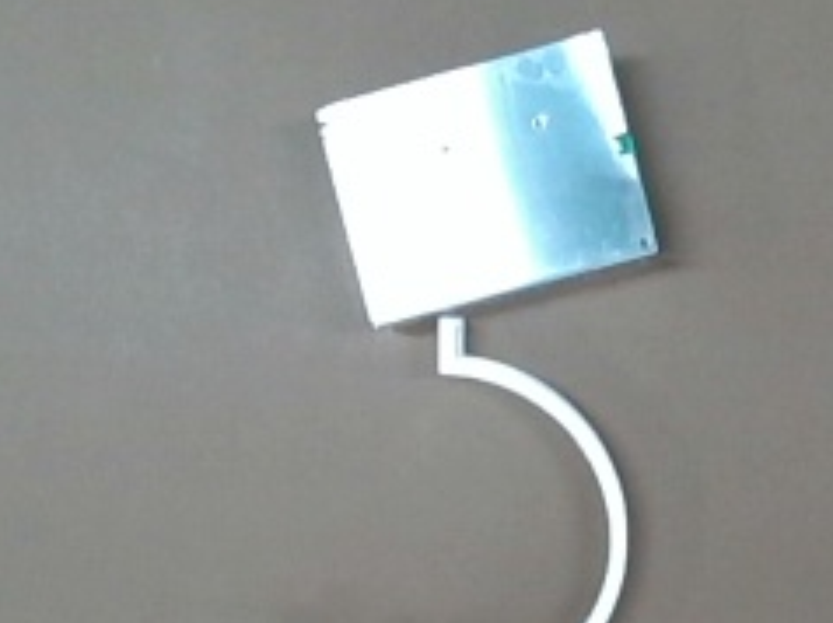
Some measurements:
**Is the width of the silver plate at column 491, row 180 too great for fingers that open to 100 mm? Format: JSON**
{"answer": true}

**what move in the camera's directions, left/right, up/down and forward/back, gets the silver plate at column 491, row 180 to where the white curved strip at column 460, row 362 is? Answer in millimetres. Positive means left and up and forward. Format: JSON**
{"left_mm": 15, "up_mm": -78, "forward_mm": 23}

